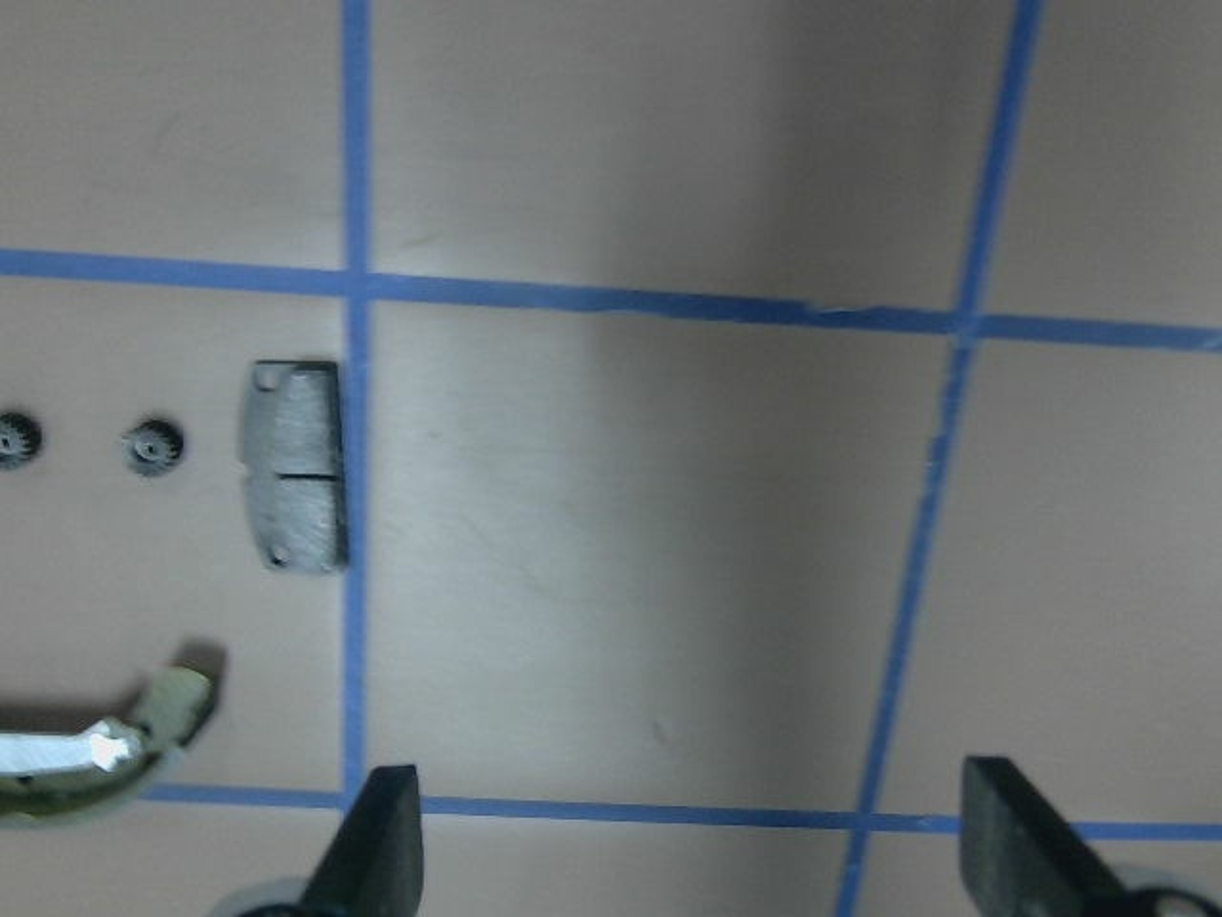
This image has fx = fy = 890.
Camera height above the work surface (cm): 38.2
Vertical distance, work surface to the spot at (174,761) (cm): 1.6
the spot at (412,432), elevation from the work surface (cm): 0.0
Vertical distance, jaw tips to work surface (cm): 24.3
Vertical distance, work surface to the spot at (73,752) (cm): 2.8
